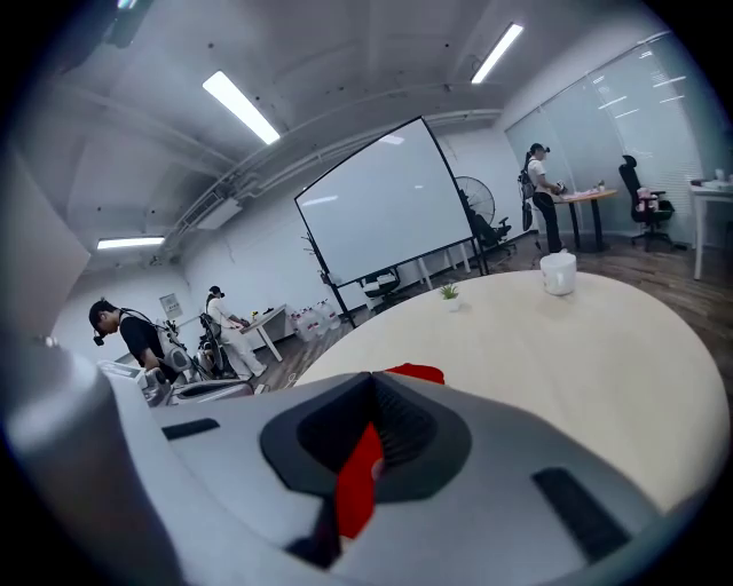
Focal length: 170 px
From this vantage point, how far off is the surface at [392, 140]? 0.948 m
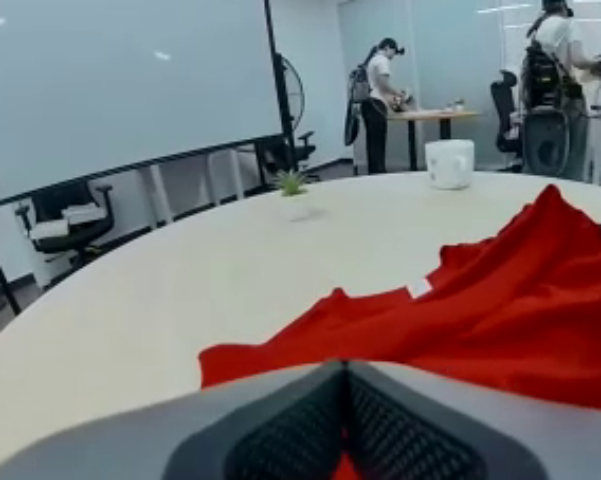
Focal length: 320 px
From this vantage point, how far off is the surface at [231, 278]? 0.411 m
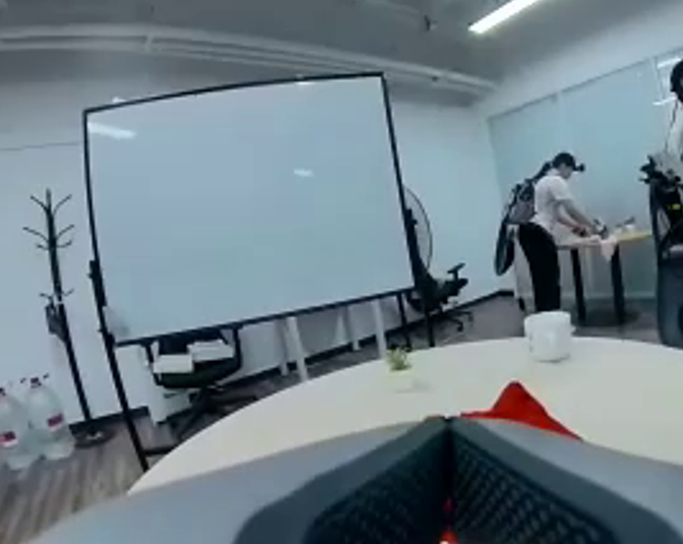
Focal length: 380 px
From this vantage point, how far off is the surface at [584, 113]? 3.260 m
